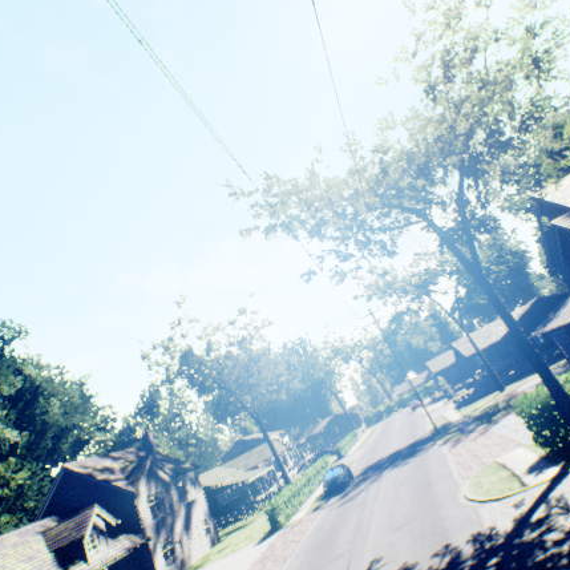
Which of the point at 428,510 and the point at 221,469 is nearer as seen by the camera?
the point at 428,510

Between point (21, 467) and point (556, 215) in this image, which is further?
point (21, 467)

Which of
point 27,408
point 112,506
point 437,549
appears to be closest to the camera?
point 437,549

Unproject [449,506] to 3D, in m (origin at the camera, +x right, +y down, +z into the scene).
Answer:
(6.47, 8.61, 16.83)

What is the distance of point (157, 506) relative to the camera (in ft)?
119

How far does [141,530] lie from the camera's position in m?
33.7

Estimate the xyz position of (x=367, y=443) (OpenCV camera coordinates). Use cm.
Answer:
(1222, 2299, 6312)

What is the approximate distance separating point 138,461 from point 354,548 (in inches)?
982

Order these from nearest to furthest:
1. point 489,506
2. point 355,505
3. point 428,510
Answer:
point 489,506, point 428,510, point 355,505

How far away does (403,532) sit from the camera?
55.0 feet

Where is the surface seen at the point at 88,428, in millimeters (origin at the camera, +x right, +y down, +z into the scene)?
(-33969, 24730, 76727)

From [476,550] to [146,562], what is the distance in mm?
29262

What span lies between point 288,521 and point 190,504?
498 inches

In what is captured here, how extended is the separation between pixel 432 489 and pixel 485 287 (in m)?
9.97

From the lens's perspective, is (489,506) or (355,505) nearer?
(489,506)

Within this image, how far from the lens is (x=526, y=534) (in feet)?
37.0

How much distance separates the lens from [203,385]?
49182 millimetres

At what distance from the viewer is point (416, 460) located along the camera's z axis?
1176 inches

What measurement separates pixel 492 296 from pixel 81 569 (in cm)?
2861

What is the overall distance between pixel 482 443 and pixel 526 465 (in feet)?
27.5

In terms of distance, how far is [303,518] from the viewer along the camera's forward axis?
1186 inches

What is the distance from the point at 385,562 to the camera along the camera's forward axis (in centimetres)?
1461

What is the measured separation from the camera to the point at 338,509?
27303mm
